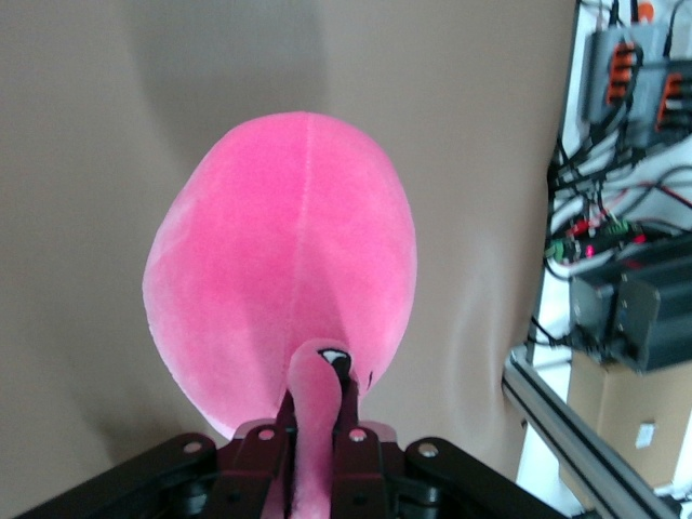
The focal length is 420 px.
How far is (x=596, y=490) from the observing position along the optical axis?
0.431 metres

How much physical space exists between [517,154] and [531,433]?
441mm

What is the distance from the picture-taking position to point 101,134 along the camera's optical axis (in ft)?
1.267

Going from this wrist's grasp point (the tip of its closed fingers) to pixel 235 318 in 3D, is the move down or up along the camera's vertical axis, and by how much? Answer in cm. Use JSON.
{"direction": "up", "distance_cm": 4.0}

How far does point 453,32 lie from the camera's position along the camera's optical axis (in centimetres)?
41.4

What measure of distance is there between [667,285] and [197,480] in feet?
1.745

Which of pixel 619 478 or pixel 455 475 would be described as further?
pixel 619 478

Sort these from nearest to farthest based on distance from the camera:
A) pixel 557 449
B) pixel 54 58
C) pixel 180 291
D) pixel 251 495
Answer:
pixel 251 495, pixel 180 291, pixel 54 58, pixel 557 449

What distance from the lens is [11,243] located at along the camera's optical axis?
15.98 inches

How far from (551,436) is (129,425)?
51.4 centimetres

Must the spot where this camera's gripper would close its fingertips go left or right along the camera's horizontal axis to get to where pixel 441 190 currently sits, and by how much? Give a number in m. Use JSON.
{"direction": "right", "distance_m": 0.115}

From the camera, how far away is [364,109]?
0.423 metres

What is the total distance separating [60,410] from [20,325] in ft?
0.383

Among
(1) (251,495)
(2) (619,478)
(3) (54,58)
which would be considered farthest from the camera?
(2) (619,478)

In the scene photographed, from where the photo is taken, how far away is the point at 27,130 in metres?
0.371

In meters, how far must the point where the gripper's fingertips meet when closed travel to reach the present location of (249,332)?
0.046

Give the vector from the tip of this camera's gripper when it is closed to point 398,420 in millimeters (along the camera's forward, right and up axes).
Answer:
(424, 79, -157)

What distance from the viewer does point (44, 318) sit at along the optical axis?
0.441 metres

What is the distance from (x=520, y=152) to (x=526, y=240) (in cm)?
11.0

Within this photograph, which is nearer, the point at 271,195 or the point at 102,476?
the point at 102,476

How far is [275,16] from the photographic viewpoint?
0.378 m

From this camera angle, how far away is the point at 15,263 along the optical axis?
0.414m

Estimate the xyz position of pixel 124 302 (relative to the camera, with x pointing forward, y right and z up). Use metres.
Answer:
(0.452, -0.244, -0.041)

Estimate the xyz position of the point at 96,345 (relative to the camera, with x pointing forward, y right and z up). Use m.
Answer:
(0.466, -0.283, -0.091)

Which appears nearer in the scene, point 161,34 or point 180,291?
point 180,291

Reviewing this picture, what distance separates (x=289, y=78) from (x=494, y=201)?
26.8cm

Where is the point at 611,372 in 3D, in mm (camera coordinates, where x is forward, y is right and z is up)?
(564, 356, -147)
